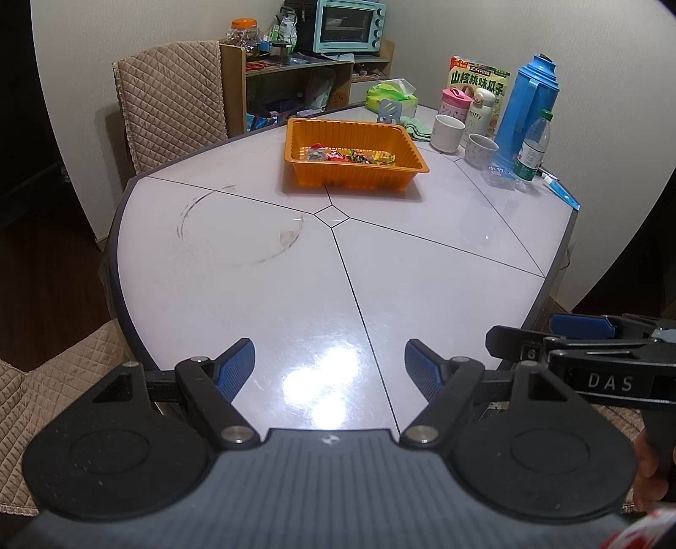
### What is the true 3D distance from the snack bag @ (477, 78) to the white table @ (253, 295), in metres? Just the number.
0.915

### Is the separation between the snack bag @ (477, 78) and the camera under 0.5 metres?
Nope.

### Which is closer to where the photo was taken from, the blue thermos @ (524, 113) or the quilted chair @ (168, 105)?
blue thermos

### Which is at less depth: the orange tray @ (355, 173) or the white table @ (253, 295)?
white table

### distance camera the point at (255, 127)
Measure in metres. Just the number.
1.253

### Can you estimate how far the orange tray @ (355, 173) is from the toaster oven @ (333, 25), in metres? Just the number.
1.154

